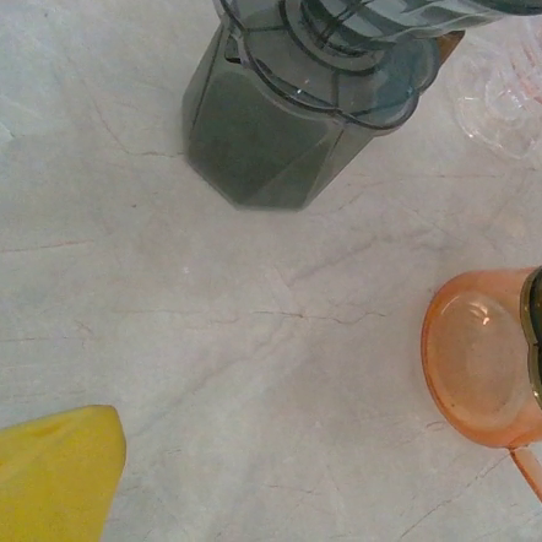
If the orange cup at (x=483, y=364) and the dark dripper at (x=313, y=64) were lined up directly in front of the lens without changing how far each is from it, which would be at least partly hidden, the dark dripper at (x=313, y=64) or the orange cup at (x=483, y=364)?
the orange cup
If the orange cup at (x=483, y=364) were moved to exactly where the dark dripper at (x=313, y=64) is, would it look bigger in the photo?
yes
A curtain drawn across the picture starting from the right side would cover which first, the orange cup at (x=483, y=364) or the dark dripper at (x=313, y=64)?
the orange cup
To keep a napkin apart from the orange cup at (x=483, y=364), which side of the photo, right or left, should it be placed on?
left
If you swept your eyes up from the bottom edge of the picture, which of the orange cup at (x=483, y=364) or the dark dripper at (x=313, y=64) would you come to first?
the orange cup
